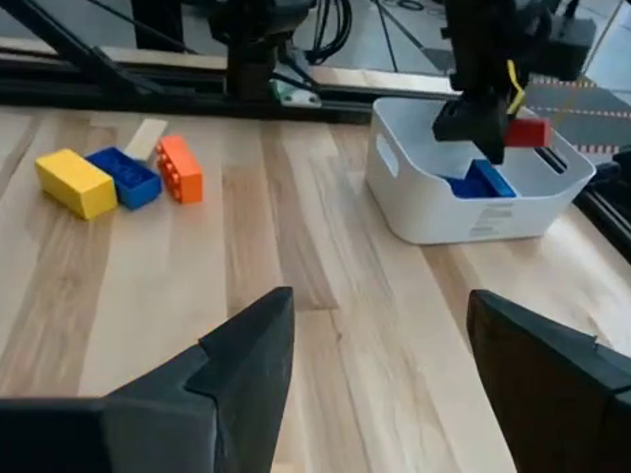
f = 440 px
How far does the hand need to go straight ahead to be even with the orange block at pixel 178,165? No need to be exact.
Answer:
29 cm
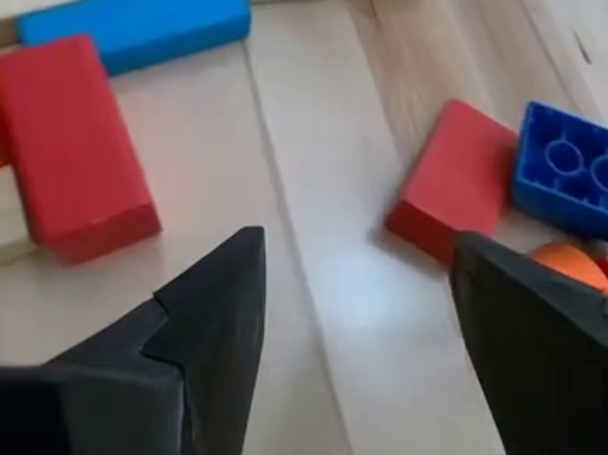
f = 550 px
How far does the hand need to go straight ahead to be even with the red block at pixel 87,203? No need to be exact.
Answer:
4 cm
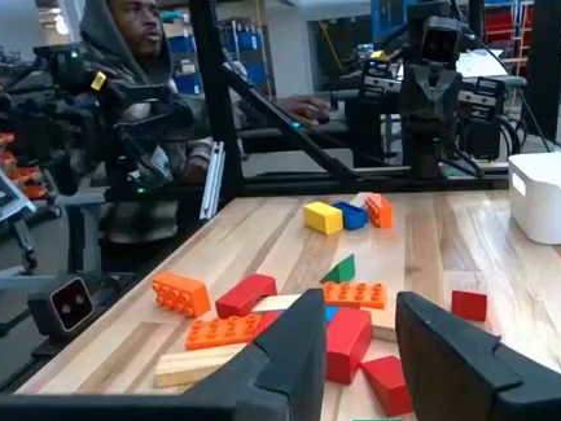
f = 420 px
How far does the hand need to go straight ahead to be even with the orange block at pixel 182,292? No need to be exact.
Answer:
28 cm
